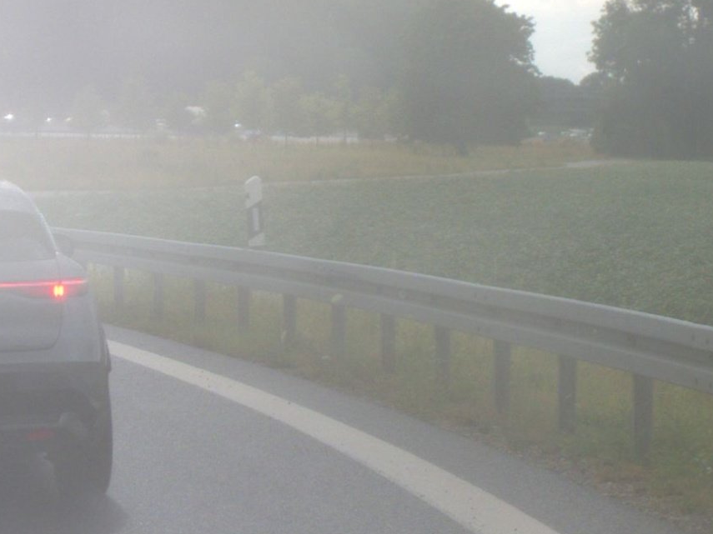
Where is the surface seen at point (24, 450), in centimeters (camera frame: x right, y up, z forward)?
(-138, -76, 1183)

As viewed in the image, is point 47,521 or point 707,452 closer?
point 47,521

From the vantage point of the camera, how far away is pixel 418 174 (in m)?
22.7

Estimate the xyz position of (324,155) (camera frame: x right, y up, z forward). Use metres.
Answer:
(-0.25, 0.88, 22.75)

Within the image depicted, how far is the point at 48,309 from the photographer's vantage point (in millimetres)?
11883

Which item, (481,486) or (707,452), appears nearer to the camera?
(481,486)

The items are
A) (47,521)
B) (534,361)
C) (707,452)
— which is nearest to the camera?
(47,521)

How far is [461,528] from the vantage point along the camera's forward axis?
1172 cm

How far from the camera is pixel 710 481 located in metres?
13.4

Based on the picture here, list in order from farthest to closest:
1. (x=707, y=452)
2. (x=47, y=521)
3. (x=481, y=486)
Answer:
1. (x=707, y=452)
2. (x=481, y=486)
3. (x=47, y=521)

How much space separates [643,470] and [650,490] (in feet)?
2.38

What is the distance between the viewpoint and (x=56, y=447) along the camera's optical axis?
11.9 m

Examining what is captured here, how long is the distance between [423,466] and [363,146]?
8.79m

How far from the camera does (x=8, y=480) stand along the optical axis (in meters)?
11.9

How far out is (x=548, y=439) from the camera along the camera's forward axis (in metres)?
15.4

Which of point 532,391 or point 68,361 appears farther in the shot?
point 532,391

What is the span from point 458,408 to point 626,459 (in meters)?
3.16

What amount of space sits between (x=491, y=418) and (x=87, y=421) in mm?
5156

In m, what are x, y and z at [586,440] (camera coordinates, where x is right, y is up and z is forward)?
(1.21, -0.90, 15.11)

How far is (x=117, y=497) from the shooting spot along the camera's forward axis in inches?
465

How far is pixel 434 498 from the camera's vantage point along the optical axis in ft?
42.2

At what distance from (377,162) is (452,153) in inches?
23.3

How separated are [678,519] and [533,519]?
2.13ft
